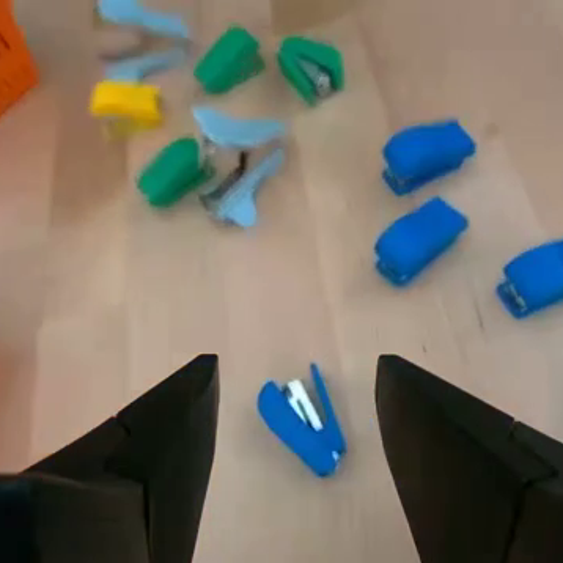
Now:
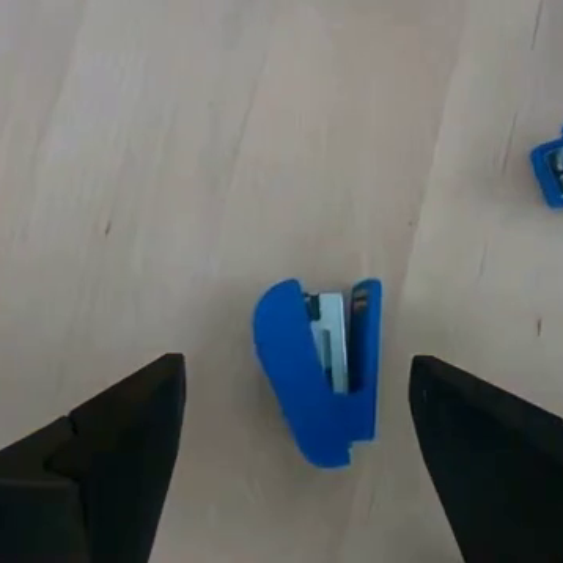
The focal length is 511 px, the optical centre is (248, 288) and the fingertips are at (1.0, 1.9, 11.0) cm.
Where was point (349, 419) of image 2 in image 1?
[328, 443]
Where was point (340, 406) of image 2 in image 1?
[321, 437]
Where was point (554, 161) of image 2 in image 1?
[383, 266]
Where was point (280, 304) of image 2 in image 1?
[267, 393]
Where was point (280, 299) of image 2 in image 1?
[266, 391]
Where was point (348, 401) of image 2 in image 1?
[324, 434]
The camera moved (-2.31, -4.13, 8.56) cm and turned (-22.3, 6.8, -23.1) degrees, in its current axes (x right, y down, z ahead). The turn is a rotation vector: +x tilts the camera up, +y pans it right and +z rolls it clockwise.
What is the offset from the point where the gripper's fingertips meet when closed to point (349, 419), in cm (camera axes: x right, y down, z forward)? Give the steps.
In image 1: (328, 443)
Lens distortion: small
Corrected for the turn = (328, 443) rotated by (22.3, -6.8, 23.1) degrees = (241, 250)
Disparity in y = 250 - 419 = -169 px
Pixels from centre = 250 - 288 = -38 px
Depth = (focal length * move down - pixels from centre * move ahead) / disparity = (511 * (-4.13) - (-38) * 8.56) / (-169) = (-2110.43 - (-325.28)) / (-169) = -1785.15 / (-169) = 10.6 cm
Right of the camera = (x - centre x) * depth / focal length = (349 - 248) * 10.6 / 511 = 2.1 cm
Down from the camera = (y - centre y) * depth / focal length = (419 - 288) * 10.6 / 511 = 2.7 cm
Offset = (right, down, depth) - fingertips = (2.1, 2.7, 10.6) - (1.0, 1.9, 11.0) = (1.1, 0.8, -0.4) cm
Would closing now pinch that exact spot? yes
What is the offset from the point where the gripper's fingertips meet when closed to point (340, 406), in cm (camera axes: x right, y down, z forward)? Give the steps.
In image 1: (321, 437)
Lens distortion: small
Corrected for the turn = (321, 437) rotated by (22.3, -6.8, 23.1) degrees = (237, 243)
Disparity in y = 243 - 406 = -163 px
Pixels from centre = 243 - 288 = -45 px
Depth = (focal length * move down - pixels from centre * move ahead) / disparity = (511 * (-4.13) - (-45) * 8.56) / (-163) = (-2110.43 - (-385.2)) / (-163) = -1725.23 / (-163) = 10.6 cm
Right of the camera = (x - centre x) * depth / focal length = (340 - 248) * 10.6 / 511 = 1.9 cm
Down from the camera = (y - centre y) * depth / focal length = (406 - 288) * 10.6 / 511 = 2.4 cm
Offset = (right, down, depth) - fingertips = (1.9, 2.4, 10.6) - (1.0, 1.9, 11.0) = (0.9, 0.5, -0.4) cm
Would closing now pinch that exact spot? yes
